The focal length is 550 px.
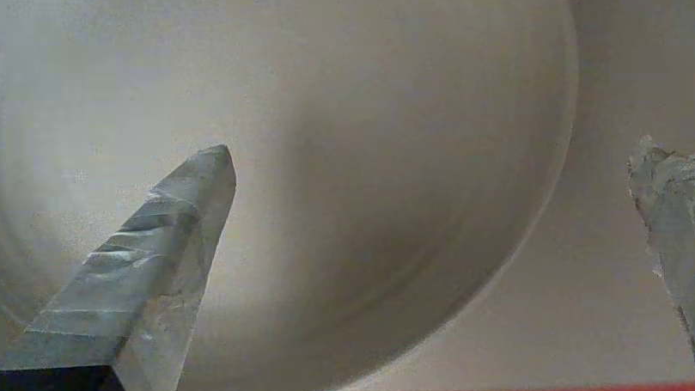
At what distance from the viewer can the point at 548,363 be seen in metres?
0.147

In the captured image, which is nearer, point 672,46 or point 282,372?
point 282,372

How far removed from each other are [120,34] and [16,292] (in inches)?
3.76

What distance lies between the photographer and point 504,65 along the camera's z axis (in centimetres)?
17.2

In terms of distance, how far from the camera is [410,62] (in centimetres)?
18.7

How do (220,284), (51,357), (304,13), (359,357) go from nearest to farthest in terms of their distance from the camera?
(51,357) < (359,357) < (220,284) < (304,13)

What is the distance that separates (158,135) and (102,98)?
0.083 feet

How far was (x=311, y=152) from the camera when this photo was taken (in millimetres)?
180

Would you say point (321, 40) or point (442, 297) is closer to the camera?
point (442, 297)

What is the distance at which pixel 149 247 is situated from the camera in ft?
0.317

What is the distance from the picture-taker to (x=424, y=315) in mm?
143

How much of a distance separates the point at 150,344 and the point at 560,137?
0.381ft

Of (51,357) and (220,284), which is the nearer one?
(51,357)

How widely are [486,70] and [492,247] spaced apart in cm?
6.1

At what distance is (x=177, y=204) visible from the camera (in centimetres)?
10.6

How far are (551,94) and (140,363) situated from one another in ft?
0.425

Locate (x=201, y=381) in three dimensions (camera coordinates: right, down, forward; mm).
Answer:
(-38, 49, 149)

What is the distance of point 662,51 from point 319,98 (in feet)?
0.383

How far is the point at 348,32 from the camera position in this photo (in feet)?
0.642

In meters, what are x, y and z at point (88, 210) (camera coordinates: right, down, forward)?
(-0.080, 0.005, 0.180)

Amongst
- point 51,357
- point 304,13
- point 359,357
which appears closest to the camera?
point 51,357

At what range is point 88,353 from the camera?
0.077 m

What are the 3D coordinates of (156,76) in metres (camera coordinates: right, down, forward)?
(-0.066, -0.041, 0.198)
